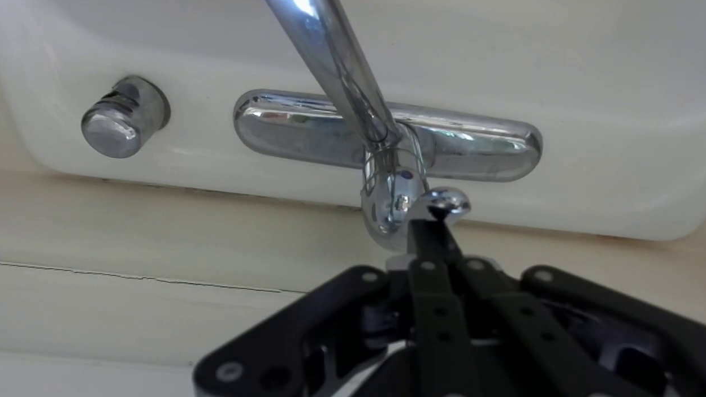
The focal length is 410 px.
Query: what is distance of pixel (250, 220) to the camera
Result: Maybe 0.391 metres.
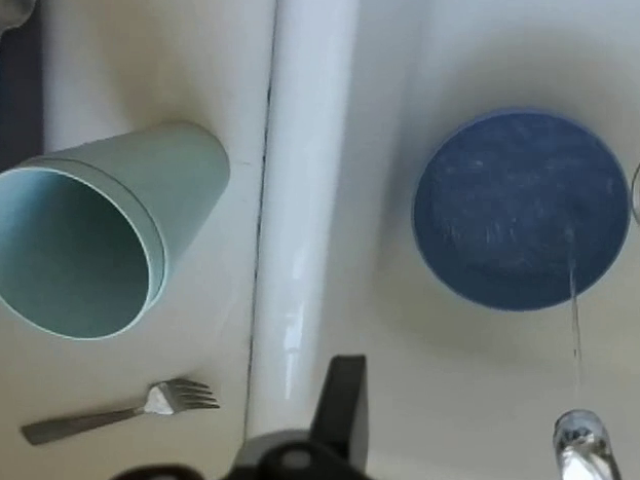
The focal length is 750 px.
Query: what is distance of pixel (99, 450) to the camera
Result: Maybe 0.621 metres.
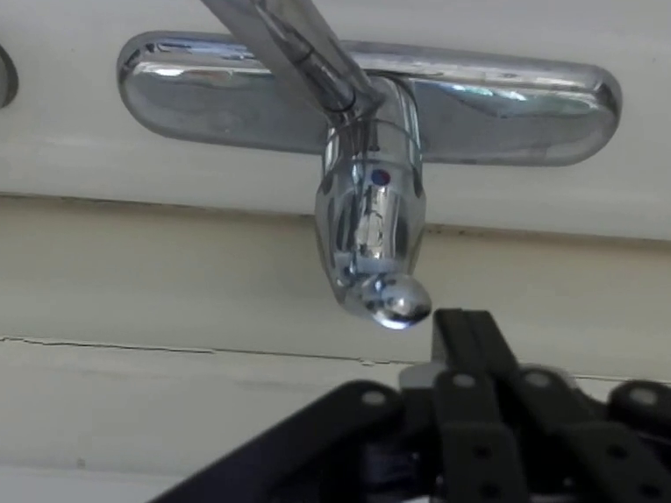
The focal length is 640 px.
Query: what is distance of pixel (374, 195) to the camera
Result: Maybe 0.256 metres.
